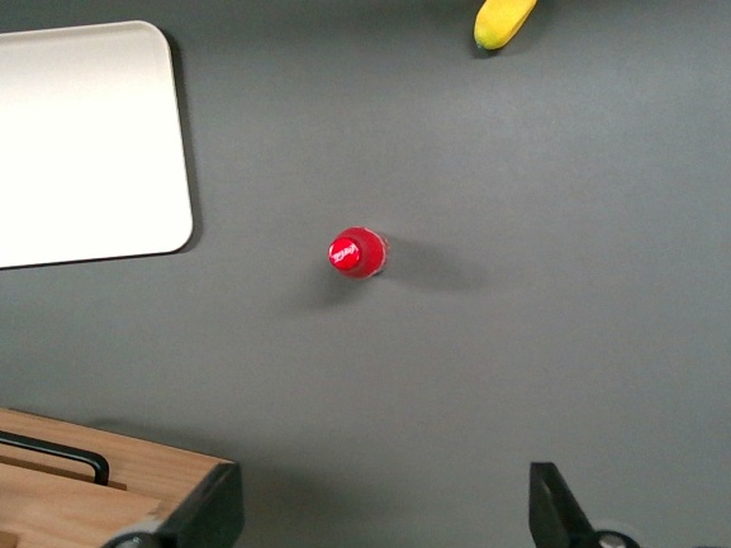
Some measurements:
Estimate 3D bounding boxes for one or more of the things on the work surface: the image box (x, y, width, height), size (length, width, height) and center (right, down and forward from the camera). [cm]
- red bottle: [328, 227, 61, 51]; [4.7, 4.6, 16.8]; [-0.1, -2.3, 51.7] cm

